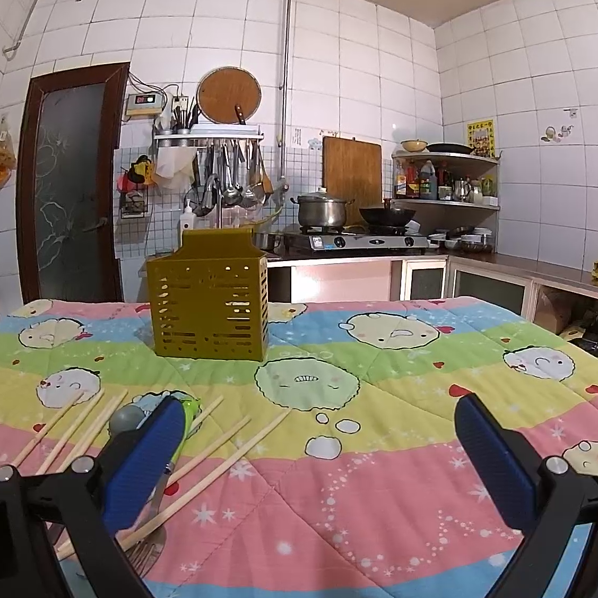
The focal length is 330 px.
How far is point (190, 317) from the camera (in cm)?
39.3
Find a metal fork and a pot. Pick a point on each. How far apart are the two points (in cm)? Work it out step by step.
Metal fork: at (147, 551), depth ≈ 12.8 cm
Pot: at (318, 209), depth ≈ 152.4 cm
Difference in the image plane ≈ 58.8 cm
Depth difference = 152.4 − 12.8 = 139.6 cm
Total distance = √(difference in the image plane² + depth difference²) = √(58.8² + 139.6²) = 151.5 cm
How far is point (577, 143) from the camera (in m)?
1.279
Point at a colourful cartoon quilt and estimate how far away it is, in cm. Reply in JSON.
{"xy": [359, 522], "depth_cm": 16.7}
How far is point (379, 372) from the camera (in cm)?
36.5
